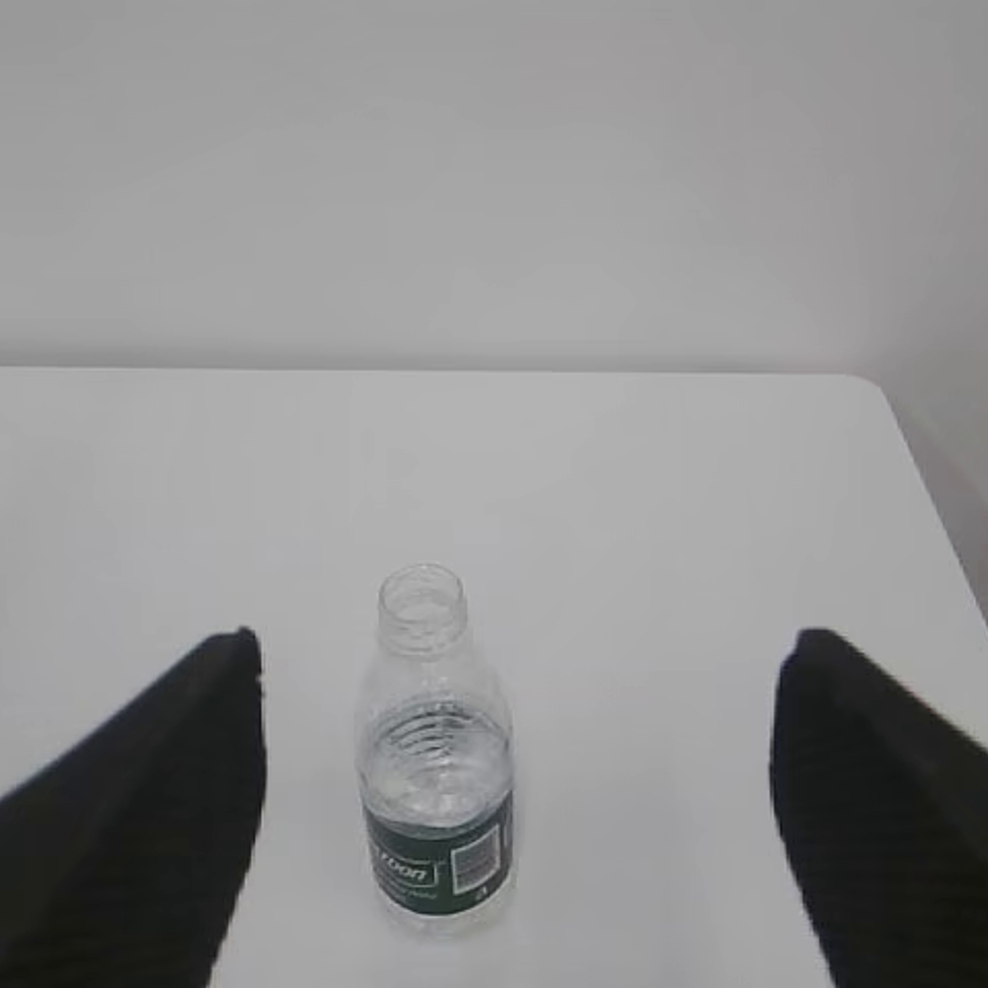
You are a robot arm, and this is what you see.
wrist-cam fingertip alignment to the bottle	Left 0.02 meters and down 0.18 meters
TCP to the bottle along tool axis	0.18 meters
